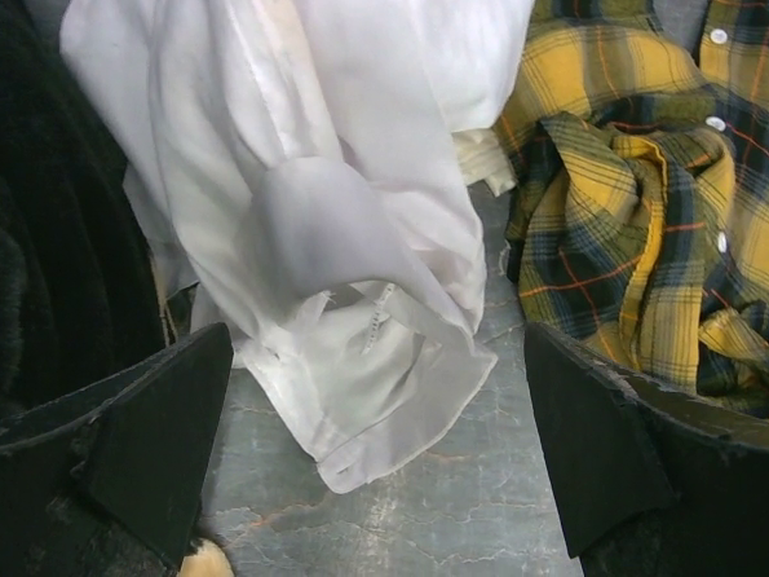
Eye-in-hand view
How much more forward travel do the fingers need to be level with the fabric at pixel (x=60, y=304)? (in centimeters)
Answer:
The fabric at pixel (x=60, y=304) is 2.3 centimeters ahead.
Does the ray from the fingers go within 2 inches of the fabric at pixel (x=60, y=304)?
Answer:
no
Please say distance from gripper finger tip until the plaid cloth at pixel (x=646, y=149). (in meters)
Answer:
Something like 0.212 meters.
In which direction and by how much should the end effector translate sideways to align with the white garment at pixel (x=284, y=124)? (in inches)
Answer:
Best guess: 1.2 inches left.
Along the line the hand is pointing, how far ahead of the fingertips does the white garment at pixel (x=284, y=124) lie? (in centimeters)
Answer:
I'd say 6.4 centimeters.
